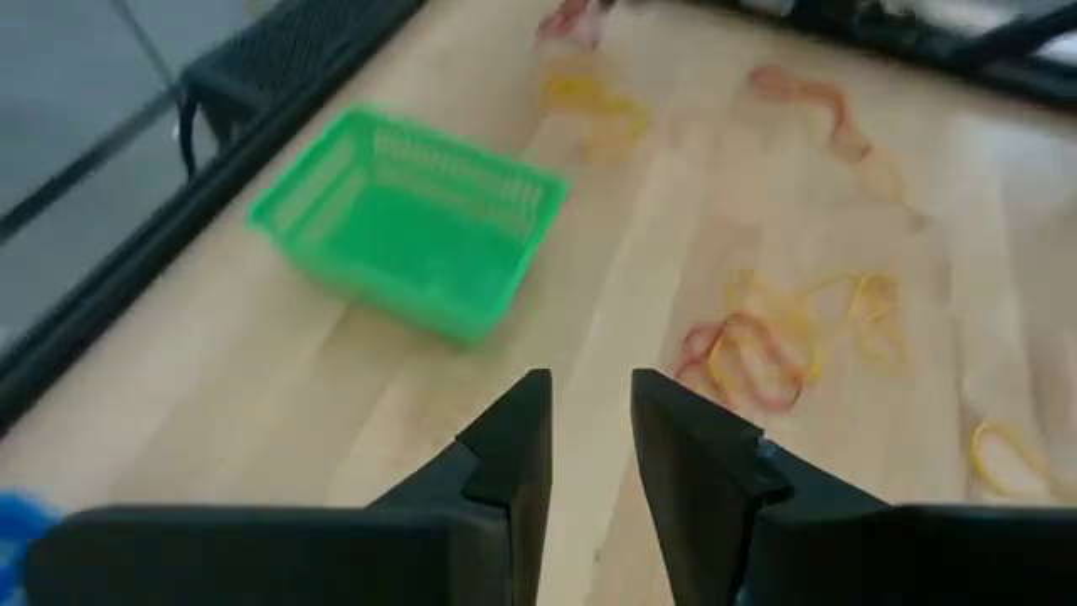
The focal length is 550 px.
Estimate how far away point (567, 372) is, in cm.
32.4
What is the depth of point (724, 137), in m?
0.454
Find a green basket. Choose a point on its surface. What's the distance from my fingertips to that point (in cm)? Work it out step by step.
Where the fingertips would meet: at (593, 403), depth ≈ 11.0 cm
Green basket: at (409, 216), depth ≈ 37.1 cm
Ahead = object depth - fingertip depth = 37.1 - 11.0 = 26.1 cm
Right of the fingertips ≈ -10.1 cm
Down from the fingertips ≈ -8.2 cm
Distance = √(ahead² + right² + down²) = √(26.1² + (-10.1)² + (-8.2)²) = 29.2 cm
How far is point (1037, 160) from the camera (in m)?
0.481
